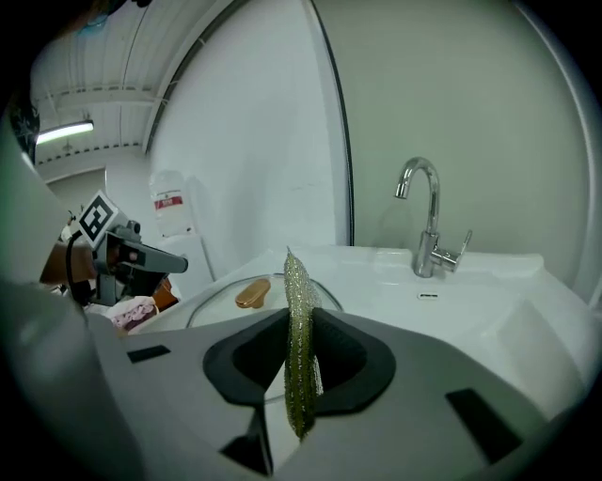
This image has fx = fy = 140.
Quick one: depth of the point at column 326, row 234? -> About 17.7 in.
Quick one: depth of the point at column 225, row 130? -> About 22.0 in.
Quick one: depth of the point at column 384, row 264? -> About 14.1 in.
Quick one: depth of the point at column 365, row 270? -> About 14.2 in.
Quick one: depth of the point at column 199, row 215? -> About 35.8 in.
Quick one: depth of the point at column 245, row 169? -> About 21.9 in.
